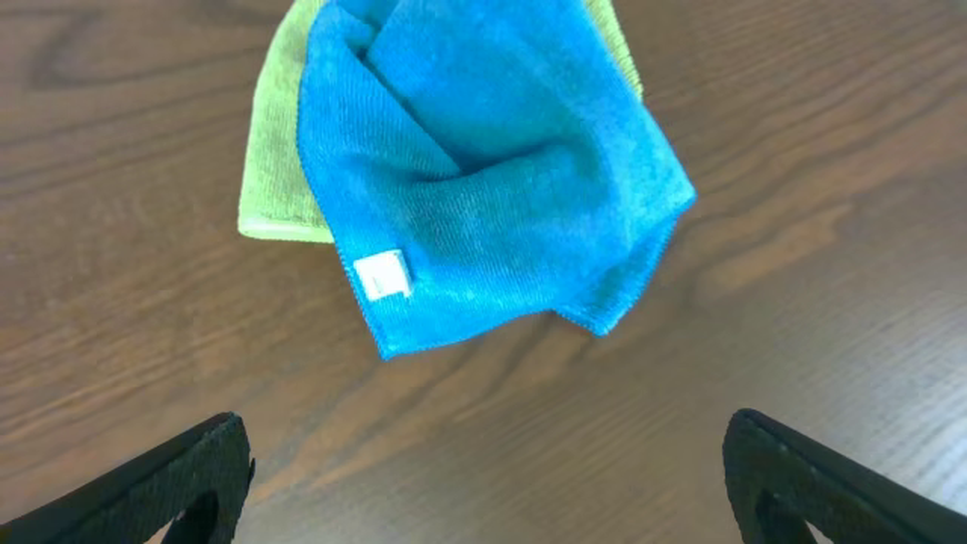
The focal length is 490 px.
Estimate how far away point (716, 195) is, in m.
0.279
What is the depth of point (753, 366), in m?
0.260
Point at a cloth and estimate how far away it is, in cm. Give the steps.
Position in the image: (491, 165)
Edge pixels: (309, 184), (669, 146)
Span in the image = √((669 - 309)² + (184 - 146)²) = 362 px
Physical span ≈ 17.2 cm
Distance from the camera = focal length · physical span / span in the image = 490 · 17.2 / 362 = 23.3 cm
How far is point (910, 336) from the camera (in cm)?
27.2
